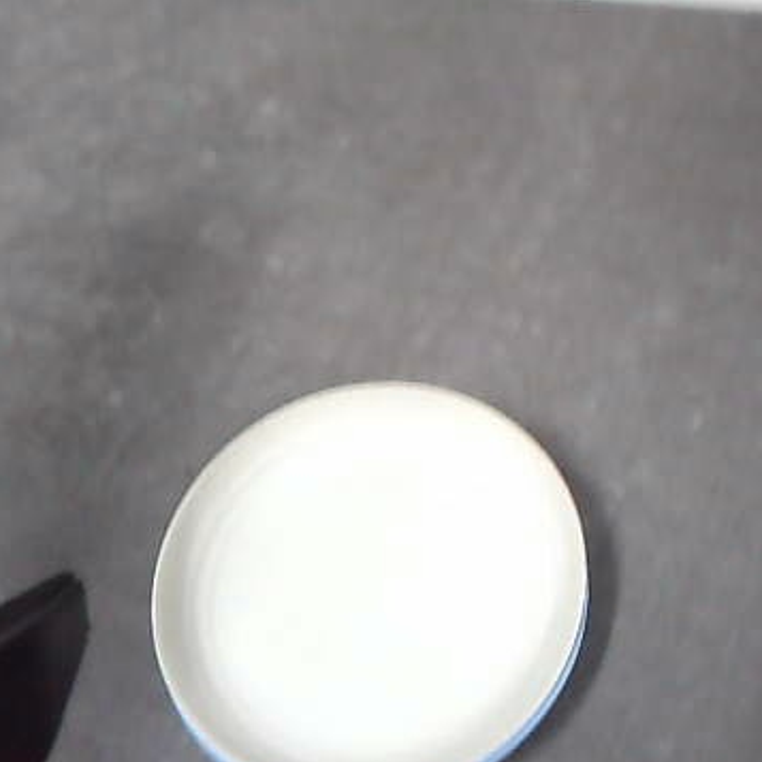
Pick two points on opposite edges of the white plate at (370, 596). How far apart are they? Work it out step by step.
True size ≈ 20.6 cm
Edge pixels: (152, 596), (585, 596)
Apparent size = 585 - 152 = 433 px
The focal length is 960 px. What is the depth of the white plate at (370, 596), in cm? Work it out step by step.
Distance = focal length · true size / apparent size = 960 · 20.6 / 433 = 45.7 cm
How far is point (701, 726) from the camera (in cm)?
41.4
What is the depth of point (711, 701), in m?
0.42
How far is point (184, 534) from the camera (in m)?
0.48
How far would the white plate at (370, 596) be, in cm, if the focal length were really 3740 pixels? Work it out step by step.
Distance = focal length · true size / apparent size = 3740 · 20.6 / 433 = 177.9 cm
